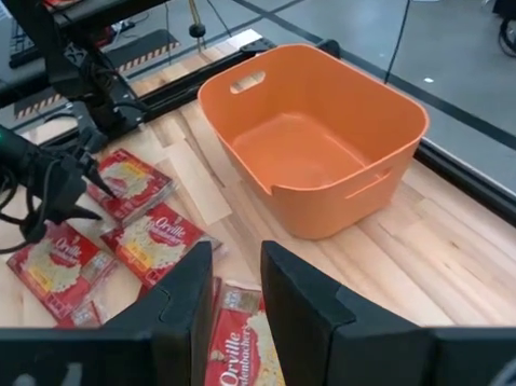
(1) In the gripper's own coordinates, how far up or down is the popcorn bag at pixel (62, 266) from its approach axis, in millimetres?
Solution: down 214 mm
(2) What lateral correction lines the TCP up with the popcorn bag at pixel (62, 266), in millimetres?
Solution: left 215 mm
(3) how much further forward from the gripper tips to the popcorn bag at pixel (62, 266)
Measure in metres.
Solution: about 0.330 m
